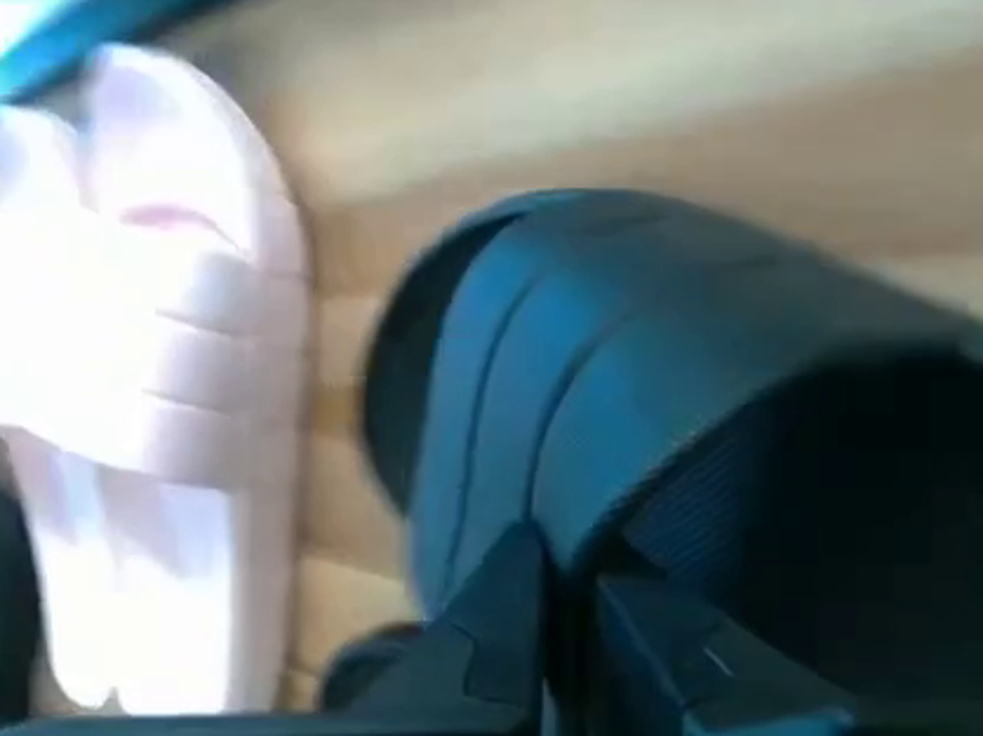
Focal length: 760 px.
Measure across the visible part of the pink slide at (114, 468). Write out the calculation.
Real size ≈ 25.3 cm
Opposite edges: (114, 48), (114, 697)
Size in the image = 697 − 48 = 649 px
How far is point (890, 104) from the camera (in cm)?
14.3
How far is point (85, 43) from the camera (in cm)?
29.9
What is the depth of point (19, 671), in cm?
45.5
